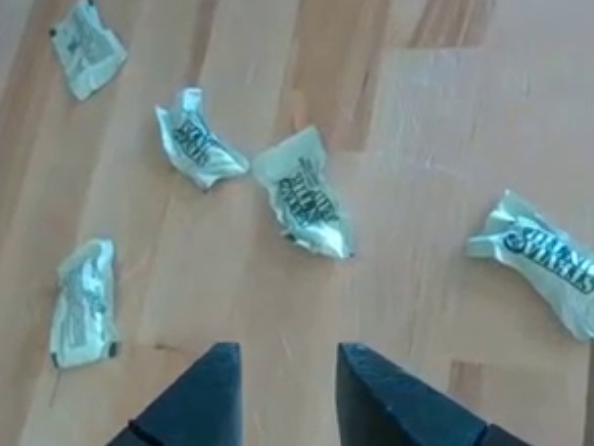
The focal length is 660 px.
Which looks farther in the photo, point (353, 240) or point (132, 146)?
point (132, 146)

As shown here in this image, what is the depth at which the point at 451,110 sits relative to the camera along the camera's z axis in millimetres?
272

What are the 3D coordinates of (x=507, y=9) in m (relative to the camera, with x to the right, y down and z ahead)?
(0.084, -0.086, 0.280)

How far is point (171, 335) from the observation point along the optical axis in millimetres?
273

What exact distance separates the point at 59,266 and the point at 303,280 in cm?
12.1

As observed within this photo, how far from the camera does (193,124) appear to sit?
0.30 metres

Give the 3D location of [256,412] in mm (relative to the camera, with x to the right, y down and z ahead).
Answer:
(-16, 73, 250)

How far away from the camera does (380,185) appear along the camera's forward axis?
0.27 meters

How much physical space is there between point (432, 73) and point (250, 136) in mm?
81

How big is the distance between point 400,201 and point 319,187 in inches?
1.29

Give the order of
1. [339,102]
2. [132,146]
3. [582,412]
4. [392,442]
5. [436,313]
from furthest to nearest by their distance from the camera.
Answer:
[132,146] → [339,102] → [436,313] → [582,412] → [392,442]

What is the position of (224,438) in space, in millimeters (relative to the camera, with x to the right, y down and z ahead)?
(-8, 24, 73)

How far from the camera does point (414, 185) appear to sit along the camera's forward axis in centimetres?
26.4

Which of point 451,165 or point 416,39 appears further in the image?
point 416,39

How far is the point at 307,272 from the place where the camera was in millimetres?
265

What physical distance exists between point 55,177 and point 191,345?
0.12 metres

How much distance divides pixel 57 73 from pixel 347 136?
0.17m

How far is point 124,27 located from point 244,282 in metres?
0.16

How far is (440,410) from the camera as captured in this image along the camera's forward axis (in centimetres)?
8.2

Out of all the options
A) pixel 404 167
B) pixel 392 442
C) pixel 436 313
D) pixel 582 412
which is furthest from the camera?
pixel 404 167

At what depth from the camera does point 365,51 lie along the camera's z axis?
0.965 ft

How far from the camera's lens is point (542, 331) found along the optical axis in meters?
0.23
